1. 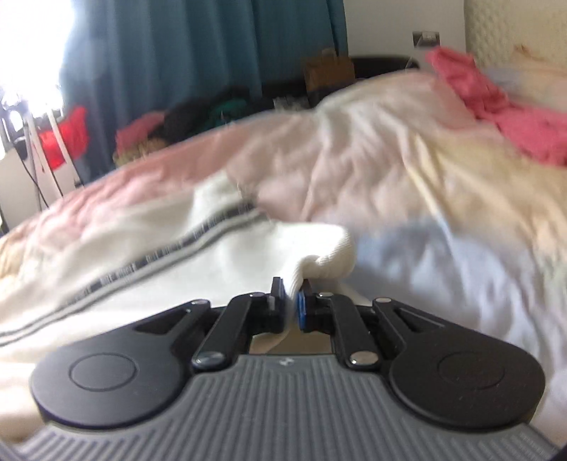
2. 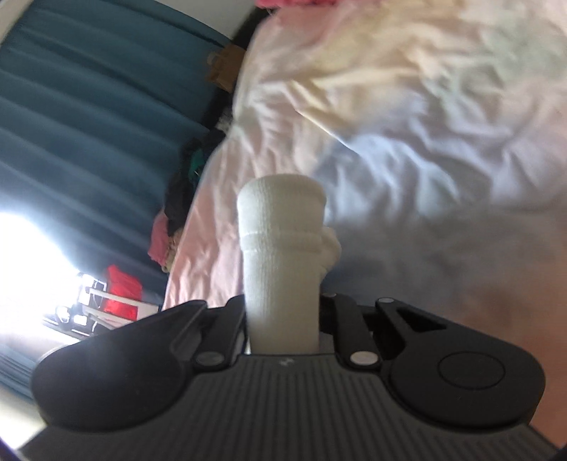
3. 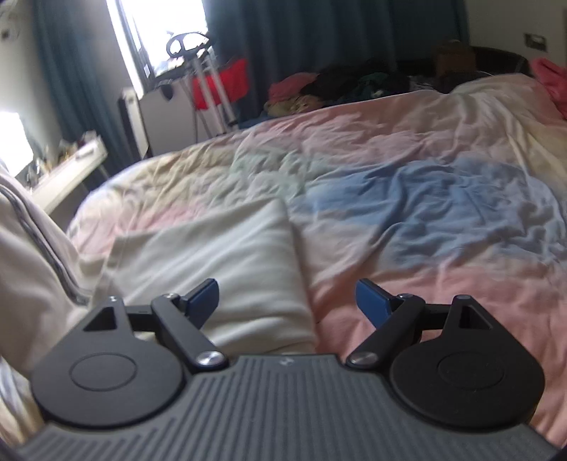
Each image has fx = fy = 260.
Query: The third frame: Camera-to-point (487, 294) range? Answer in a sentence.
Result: The z-distance from the camera to point (487, 294) is 19.4 cm.
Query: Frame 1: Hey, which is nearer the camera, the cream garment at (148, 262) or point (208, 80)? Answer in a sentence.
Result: Between the cream garment at (148, 262) and point (208, 80), the one closer to the camera is the cream garment at (148, 262).
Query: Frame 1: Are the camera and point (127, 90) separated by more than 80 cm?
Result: Yes
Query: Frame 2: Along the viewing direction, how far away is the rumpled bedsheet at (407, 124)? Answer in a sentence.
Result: The distance between the lens and the rumpled bedsheet at (407, 124) is 23.3 cm.
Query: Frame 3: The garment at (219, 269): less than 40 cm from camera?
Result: Yes
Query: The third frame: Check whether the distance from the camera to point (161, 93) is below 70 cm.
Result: No
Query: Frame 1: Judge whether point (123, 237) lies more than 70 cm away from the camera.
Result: No
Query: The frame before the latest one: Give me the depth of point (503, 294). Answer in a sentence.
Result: Relative to the camera, point (503, 294) sits at a depth of 12.0 cm.
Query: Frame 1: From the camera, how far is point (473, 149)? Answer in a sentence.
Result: Point (473, 149) appears at a camera distance of 35.3 cm.
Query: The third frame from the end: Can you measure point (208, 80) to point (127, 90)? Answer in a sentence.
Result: From point (208, 80) to point (127, 90) it is 45.7 cm.
